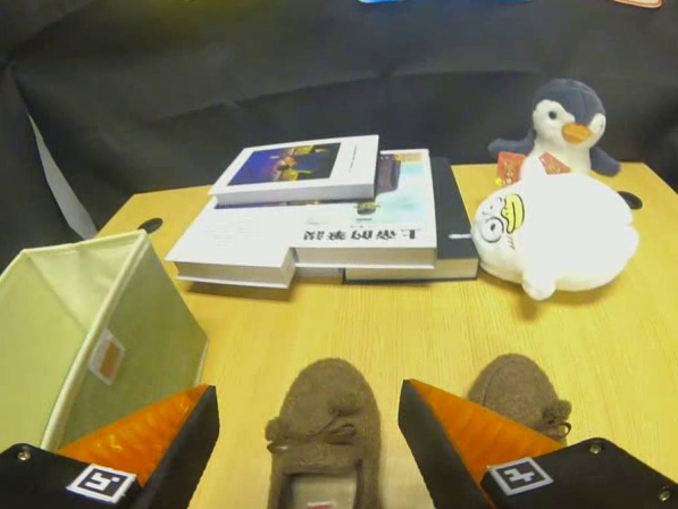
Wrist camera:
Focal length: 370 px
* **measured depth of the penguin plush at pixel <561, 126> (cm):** 37.8
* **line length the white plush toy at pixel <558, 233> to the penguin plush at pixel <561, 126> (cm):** 16.7
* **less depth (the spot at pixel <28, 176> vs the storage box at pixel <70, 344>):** storage box at pixel <70, 344>
